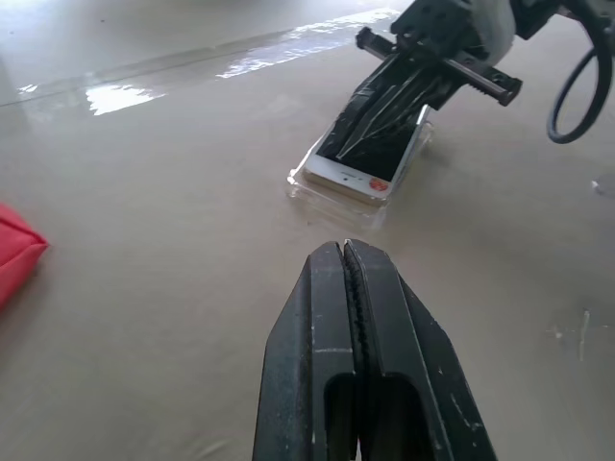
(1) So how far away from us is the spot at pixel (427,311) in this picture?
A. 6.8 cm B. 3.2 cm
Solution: A
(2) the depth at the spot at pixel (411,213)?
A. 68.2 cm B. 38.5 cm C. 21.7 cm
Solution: C
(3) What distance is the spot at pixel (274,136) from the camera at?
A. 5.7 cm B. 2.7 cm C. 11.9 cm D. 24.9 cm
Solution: D
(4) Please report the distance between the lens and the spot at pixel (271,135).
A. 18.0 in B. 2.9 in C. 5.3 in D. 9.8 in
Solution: D
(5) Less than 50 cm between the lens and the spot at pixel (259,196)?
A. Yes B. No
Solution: A
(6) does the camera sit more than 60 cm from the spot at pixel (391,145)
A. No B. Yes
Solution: A
